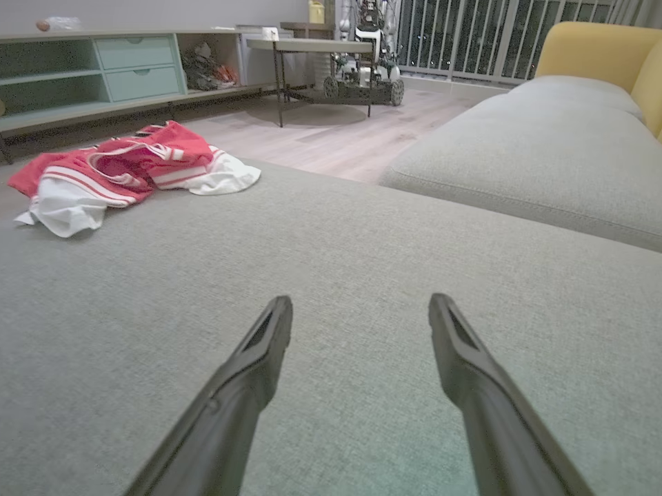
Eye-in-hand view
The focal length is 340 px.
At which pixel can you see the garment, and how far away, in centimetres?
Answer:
[133, 173], 40 cm
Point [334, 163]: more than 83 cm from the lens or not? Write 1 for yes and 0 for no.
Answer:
1
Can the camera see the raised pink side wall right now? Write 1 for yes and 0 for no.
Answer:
0
